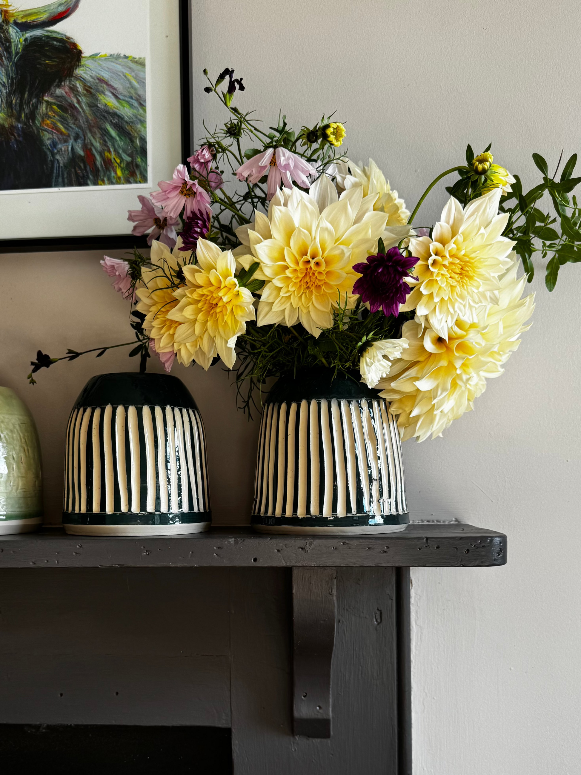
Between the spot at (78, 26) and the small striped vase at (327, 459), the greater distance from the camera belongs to the spot at (78, 26).
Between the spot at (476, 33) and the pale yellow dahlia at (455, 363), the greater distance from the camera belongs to the spot at (476, 33).
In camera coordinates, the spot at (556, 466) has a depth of 98.2 cm.
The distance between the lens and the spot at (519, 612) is 97.1 cm.
